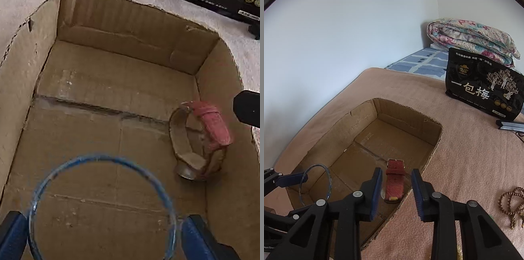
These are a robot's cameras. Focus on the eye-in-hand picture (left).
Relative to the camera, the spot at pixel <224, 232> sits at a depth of 7 inches.
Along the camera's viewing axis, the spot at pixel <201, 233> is 4 inches out.
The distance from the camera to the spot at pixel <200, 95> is 11 inches.
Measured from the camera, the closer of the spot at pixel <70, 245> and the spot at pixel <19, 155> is the spot at pixel <70, 245>.
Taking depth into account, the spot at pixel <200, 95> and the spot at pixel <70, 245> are 7 inches apart.
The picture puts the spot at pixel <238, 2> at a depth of 15 inches.
